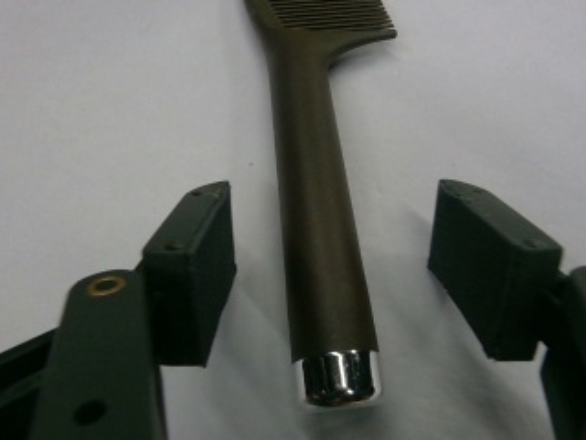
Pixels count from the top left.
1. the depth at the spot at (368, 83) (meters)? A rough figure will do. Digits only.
0.13
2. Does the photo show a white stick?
No.
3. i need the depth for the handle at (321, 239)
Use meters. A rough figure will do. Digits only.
0.08
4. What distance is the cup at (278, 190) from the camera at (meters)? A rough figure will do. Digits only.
Not found.
